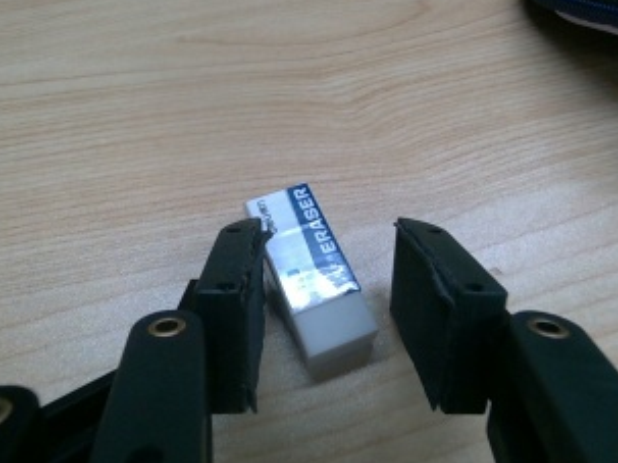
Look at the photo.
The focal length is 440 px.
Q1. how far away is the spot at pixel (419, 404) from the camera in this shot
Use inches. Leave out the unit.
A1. 3.9

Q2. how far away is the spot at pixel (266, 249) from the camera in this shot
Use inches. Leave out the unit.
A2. 4.2

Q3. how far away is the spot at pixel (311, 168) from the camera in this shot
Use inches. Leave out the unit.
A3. 5.2

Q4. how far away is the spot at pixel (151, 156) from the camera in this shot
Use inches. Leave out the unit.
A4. 5.3

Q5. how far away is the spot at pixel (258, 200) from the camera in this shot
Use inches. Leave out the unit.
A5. 4.4

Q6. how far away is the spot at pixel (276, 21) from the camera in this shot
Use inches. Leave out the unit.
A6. 6.6

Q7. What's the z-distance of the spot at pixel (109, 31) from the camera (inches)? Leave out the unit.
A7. 6.4

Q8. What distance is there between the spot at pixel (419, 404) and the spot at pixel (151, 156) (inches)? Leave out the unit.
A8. 4.0

